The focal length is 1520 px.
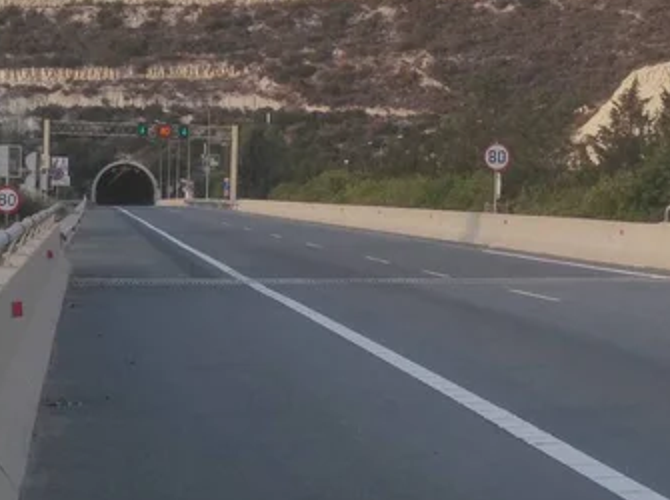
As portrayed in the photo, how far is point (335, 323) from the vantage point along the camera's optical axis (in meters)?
19.5

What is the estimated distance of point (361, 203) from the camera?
7446cm

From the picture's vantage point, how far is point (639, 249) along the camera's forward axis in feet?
110

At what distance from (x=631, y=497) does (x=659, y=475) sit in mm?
715

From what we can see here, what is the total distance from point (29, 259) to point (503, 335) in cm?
556

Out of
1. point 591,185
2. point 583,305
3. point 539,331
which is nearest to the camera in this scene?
point 539,331

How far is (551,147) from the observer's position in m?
58.9

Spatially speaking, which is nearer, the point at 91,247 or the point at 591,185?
the point at 91,247

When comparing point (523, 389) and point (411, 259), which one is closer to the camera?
point (523, 389)

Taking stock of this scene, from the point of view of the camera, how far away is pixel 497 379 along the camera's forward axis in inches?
557

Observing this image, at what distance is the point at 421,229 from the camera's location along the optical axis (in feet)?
173

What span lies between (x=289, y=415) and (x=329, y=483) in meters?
2.62

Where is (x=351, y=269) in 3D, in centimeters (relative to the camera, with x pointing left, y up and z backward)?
(-33, -39, -3125)

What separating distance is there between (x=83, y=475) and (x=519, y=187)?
47998 mm

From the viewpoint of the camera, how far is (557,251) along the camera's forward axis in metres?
38.5

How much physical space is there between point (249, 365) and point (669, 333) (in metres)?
5.77

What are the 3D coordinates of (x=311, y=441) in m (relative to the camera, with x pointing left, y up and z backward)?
(0.17, -1.36, -10.94)

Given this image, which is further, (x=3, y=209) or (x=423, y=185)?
(x=423, y=185)

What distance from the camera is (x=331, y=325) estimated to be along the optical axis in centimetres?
1923

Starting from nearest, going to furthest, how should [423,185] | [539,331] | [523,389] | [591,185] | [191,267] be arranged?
[523,389] → [539,331] → [191,267] → [591,185] → [423,185]

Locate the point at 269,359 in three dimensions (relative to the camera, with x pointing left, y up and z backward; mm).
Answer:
(676, -1118, -15716)

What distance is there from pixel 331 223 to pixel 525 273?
37.8 m

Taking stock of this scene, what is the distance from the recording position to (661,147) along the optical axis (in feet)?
148
